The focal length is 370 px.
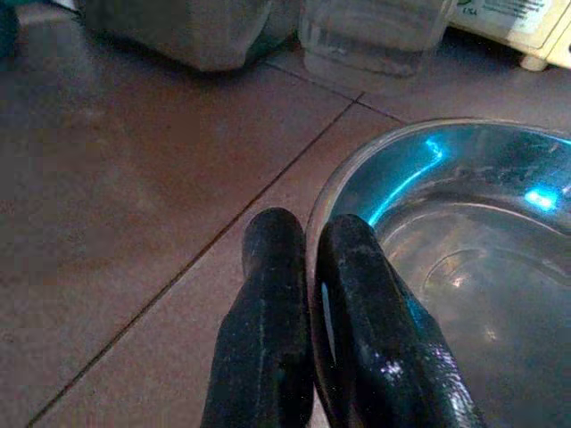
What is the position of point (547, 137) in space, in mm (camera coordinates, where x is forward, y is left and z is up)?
(147, -106, 31)

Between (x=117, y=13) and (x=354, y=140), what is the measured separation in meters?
0.148

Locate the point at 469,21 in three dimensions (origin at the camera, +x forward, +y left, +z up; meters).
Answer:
(0.229, -0.116, 0.123)

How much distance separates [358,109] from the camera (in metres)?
0.210

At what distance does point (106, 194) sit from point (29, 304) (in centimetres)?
5.2

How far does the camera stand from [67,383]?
0.359ft

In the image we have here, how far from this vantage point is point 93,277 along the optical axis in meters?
0.131

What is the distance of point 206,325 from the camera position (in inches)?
4.88

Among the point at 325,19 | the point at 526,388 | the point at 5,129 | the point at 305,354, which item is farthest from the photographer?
the point at 325,19

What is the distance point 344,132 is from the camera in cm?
19.5

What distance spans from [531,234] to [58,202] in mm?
201

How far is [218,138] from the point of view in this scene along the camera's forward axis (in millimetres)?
184

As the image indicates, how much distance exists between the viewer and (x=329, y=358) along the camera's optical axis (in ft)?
0.237

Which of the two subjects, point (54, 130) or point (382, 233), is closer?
point (382, 233)

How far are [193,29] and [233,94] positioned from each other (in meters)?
0.040

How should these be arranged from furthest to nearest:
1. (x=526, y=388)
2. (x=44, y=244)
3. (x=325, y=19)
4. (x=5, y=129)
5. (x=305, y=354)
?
1. (x=325, y=19)
2. (x=5, y=129)
3. (x=44, y=244)
4. (x=526, y=388)
5. (x=305, y=354)

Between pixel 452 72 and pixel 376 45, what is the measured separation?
6.0cm

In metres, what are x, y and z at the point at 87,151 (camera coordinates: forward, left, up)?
(0.171, 0.096, 0.030)

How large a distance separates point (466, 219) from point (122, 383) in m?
0.145

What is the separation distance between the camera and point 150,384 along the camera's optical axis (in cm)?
11.1

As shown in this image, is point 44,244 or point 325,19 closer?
point 44,244

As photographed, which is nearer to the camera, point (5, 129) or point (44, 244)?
point (44, 244)

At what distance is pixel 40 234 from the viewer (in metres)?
0.141
